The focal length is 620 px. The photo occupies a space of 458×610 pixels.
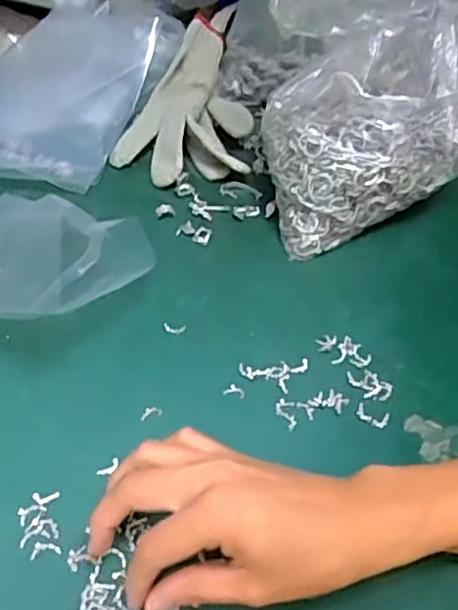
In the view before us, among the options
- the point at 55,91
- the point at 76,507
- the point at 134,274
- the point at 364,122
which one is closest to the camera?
the point at 76,507

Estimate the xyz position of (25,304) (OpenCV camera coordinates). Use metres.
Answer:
(-0.143, 0.000, 0.430)

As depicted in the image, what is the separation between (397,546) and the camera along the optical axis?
0.917 feet

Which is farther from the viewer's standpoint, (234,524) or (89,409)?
(89,409)

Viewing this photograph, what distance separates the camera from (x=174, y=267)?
47.5cm

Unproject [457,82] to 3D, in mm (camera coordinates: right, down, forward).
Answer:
(176, -172, 493)

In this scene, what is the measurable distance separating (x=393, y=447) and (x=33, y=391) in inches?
8.97

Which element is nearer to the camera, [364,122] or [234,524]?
[234,524]

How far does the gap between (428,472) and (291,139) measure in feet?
0.915

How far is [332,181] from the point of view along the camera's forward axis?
477 mm

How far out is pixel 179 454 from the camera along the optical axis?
1.007 ft

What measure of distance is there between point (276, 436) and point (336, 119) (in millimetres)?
255

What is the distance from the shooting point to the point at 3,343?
16.16 inches

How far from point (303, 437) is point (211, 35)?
16.82 inches

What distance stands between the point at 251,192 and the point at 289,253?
0.081 metres

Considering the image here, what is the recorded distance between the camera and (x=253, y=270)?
0.482m

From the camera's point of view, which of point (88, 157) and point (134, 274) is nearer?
point (134, 274)

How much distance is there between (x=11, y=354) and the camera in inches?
15.97

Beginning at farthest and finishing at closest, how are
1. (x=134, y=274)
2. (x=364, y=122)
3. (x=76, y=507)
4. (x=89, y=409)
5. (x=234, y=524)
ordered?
(x=364, y=122) → (x=134, y=274) → (x=89, y=409) → (x=76, y=507) → (x=234, y=524)

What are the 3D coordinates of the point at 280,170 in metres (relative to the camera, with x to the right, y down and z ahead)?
(0.040, -0.106, 0.495)

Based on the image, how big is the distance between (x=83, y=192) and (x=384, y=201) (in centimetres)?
24.9

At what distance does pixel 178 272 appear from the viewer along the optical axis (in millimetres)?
471

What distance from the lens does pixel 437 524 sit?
0.288 m
